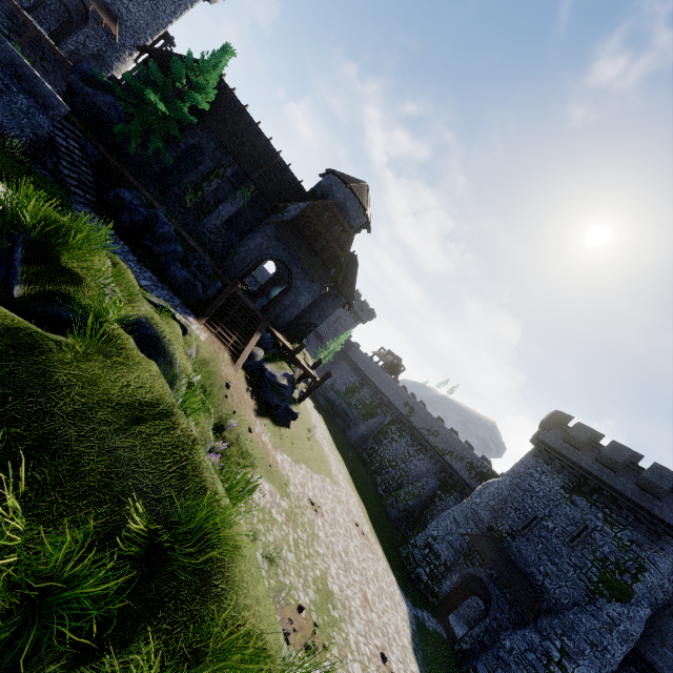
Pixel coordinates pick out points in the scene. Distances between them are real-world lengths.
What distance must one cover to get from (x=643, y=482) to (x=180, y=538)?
87.8 ft

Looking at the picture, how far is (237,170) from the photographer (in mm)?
24500

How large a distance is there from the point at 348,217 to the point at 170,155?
1349cm

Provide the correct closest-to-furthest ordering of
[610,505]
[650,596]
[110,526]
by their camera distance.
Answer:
[110,526] → [650,596] → [610,505]

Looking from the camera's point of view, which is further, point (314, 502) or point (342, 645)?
point (314, 502)

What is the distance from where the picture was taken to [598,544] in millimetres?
20141

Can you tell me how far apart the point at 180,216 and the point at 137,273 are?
36.3 feet

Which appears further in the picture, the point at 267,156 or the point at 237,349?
the point at 267,156

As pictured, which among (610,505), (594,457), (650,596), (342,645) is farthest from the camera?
(594,457)

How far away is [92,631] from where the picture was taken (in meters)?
3.15

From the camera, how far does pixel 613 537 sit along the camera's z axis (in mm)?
19922

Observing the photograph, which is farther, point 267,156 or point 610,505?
point 267,156

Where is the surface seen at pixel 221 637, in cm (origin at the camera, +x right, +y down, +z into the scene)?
(-131, 342, 382)

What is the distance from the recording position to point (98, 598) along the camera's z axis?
330cm

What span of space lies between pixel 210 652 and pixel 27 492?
2562 millimetres

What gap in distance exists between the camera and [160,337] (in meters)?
8.36

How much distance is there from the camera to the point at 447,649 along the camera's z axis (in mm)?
19953

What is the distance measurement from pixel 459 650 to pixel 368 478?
16943 millimetres

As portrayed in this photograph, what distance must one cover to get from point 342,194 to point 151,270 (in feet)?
53.7

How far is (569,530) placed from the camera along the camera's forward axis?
70.6ft

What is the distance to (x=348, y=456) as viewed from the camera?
36.3 m

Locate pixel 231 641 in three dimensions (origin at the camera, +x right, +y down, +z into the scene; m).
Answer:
(-1.20, 3.52, 3.88)

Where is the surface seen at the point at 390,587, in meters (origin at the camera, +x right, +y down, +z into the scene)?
(3.06, 14.17, 19.02)
